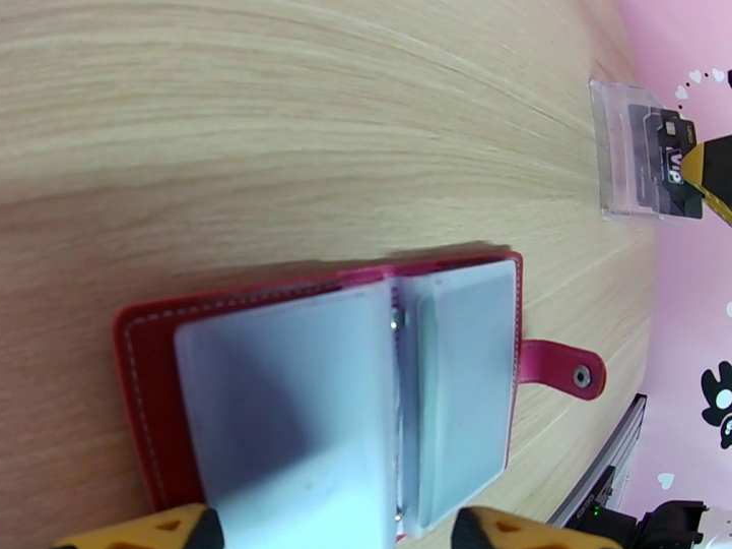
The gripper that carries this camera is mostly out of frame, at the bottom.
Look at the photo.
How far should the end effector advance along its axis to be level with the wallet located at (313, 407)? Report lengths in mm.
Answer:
23mm
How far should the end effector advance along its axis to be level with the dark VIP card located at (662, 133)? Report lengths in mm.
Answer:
199mm
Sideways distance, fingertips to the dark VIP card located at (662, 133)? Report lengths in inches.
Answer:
10.0in right
